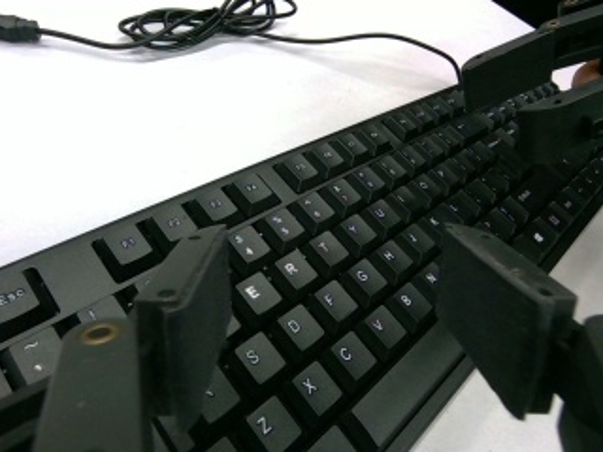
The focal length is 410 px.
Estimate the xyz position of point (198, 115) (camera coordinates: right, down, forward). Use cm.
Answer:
(-5.8, -6.2, 23.2)

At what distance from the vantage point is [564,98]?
14.3 centimetres

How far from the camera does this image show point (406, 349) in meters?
0.160

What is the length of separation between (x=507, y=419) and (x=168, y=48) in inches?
10.66

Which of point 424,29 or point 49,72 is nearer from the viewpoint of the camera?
point 49,72

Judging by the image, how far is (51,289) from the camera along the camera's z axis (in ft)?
0.435

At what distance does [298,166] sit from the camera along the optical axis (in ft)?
0.638

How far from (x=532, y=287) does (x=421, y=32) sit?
1.214 feet

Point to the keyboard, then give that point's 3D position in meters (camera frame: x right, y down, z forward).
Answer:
(347,189), at (0.022, -0.017, 0.195)

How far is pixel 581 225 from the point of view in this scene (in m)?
0.246

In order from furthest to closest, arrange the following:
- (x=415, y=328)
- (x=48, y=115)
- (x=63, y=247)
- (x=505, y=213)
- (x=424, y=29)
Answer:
(x=424, y=29) → (x=505, y=213) → (x=48, y=115) → (x=415, y=328) → (x=63, y=247)

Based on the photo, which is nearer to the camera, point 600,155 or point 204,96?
point 204,96

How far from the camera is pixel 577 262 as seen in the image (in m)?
0.245

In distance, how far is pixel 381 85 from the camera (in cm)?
30.9

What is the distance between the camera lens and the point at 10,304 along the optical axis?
12.3cm

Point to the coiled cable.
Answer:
(206, 19)

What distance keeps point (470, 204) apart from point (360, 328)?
10.5cm

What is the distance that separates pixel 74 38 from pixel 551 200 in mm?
299

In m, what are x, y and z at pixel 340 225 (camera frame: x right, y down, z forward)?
(0.017, 0.000, 0.181)
